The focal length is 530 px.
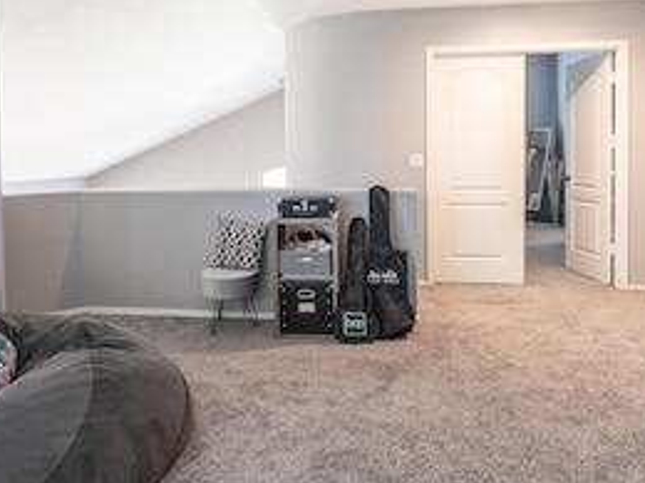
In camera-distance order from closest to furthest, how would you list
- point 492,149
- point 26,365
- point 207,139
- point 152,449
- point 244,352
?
point 152,449 < point 26,365 < point 244,352 < point 492,149 < point 207,139

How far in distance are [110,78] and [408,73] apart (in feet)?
9.95

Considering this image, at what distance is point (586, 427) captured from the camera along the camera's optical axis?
2344mm

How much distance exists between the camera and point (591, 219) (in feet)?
16.0

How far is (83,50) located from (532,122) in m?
7.29

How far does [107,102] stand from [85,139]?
3.24ft

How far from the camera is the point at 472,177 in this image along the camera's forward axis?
15.5ft

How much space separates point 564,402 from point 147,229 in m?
2.82

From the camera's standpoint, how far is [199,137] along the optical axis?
28.7 ft

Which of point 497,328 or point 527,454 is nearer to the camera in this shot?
point 527,454

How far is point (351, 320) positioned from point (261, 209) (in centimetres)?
102

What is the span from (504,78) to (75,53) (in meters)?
3.80

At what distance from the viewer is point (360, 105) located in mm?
4633

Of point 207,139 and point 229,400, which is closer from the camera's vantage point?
point 229,400

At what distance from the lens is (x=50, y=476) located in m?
1.60

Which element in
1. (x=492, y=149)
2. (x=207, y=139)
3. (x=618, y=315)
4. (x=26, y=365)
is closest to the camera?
(x=26, y=365)

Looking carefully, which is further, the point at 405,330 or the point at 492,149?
the point at 492,149

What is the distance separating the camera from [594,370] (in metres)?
2.91

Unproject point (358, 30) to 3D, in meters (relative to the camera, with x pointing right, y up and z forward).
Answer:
(0.33, 1.92, 4.51)

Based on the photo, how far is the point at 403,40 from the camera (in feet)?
14.6

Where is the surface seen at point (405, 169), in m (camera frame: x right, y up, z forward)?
(0.74, 0.68, 4.66)

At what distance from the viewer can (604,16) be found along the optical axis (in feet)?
13.7

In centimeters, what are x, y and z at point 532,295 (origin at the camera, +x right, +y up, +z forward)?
(169, -39, 438)
